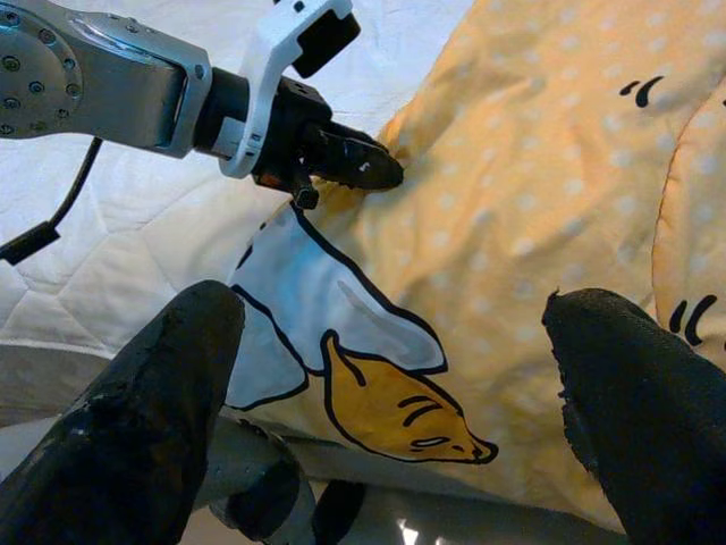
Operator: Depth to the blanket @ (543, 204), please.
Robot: Approximately 25.9 cm
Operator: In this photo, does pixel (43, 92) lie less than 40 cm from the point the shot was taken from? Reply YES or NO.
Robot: YES
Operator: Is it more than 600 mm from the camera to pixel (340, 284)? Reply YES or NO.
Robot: NO
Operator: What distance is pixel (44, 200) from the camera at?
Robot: Approximately 44.8 cm
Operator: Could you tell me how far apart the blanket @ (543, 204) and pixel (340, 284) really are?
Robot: Approximately 13.6 cm
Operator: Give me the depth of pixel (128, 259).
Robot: Approximately 38.9 cm
